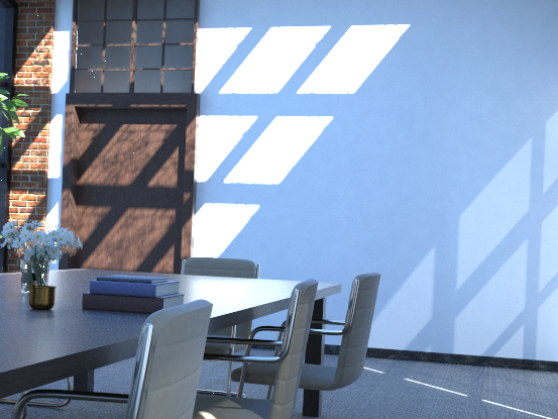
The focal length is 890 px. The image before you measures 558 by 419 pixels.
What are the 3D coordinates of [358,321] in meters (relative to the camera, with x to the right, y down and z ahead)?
(0.39, 0.55, 4.39)

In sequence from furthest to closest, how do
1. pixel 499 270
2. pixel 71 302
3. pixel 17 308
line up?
1. pixel 499 270
2. pixel 71 302
3. pixel 17 308

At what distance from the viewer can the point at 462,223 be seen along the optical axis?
8.12m

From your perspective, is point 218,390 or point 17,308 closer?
point 17,308

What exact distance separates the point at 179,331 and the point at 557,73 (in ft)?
22.1

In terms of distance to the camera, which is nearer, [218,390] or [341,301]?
[218,390]

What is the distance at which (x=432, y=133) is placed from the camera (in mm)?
8213

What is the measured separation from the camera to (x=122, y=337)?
2310mm

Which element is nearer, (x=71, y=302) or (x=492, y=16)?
(x=71, y=302)

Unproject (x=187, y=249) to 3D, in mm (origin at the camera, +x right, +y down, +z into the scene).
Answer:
(-890, 391, 8625)

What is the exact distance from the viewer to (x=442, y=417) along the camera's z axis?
5592mm

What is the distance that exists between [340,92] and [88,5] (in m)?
2.74

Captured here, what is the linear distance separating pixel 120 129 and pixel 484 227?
12.1ft

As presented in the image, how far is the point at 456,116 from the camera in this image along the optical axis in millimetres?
8169

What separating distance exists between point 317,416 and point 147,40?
4.76 m

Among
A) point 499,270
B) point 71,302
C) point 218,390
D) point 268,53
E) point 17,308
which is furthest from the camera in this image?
point 268,53

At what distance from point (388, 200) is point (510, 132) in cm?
122

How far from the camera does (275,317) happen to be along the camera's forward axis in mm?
8485

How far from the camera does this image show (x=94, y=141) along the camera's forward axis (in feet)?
29.7

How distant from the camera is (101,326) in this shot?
8.36ft

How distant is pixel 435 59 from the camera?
8.24m

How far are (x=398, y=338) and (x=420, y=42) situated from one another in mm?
2716

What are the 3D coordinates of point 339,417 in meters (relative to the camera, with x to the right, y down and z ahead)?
(0.37, 1.27, 5.44)
